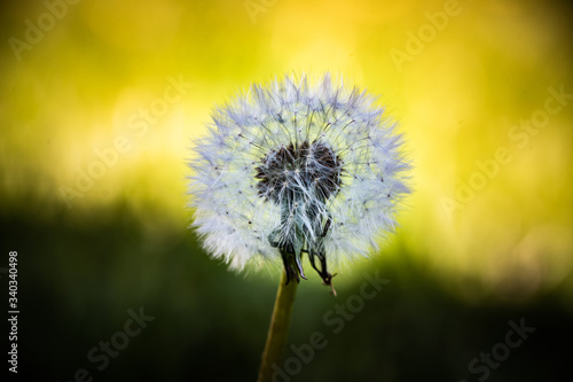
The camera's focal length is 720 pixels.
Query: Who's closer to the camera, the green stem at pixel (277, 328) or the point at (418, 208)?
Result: The green stem at pixel (277, 328) is closer to the camera.
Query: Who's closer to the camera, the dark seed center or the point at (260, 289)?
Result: The dark seed center is closer to the camera.
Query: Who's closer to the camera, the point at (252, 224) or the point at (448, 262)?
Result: The point at (252, 224) is closer to the camera.
